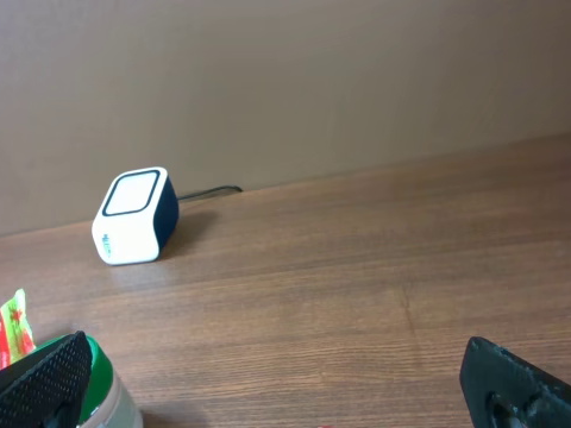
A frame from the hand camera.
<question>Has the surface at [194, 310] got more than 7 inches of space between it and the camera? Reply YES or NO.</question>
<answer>YES</answer>
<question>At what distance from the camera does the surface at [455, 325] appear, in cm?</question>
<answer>31.0 centimeters</answer>
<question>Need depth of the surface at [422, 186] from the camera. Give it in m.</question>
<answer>0.523 meters</answer>
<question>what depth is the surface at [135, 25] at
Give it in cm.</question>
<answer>51.7 centimeters</answer>
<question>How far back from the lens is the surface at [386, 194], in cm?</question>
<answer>52.5 centimeters</answer>
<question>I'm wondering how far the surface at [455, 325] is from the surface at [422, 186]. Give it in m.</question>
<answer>0.253 meters</answer>
